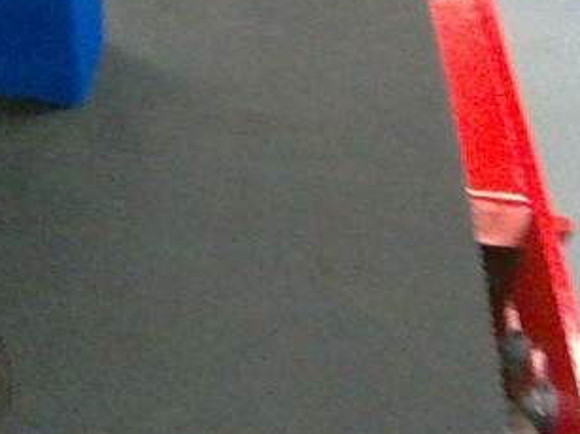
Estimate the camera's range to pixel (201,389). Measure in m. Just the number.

0.262

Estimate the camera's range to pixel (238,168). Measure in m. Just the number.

0.319

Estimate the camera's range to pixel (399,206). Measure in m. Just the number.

0.321

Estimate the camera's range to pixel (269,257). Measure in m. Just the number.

0.296

